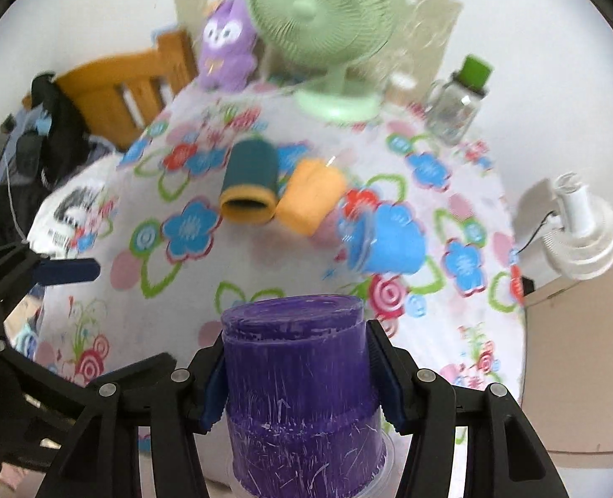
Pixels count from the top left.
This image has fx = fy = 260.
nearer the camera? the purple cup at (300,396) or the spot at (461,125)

the purple cup at (300,396)

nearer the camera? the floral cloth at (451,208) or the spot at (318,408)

the spot at (318,408)

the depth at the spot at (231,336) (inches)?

around 3 inches

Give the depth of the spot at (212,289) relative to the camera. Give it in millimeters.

around 280 millimeters

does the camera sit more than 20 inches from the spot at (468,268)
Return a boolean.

false

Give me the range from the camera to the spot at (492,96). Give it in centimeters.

around 40 centimeters

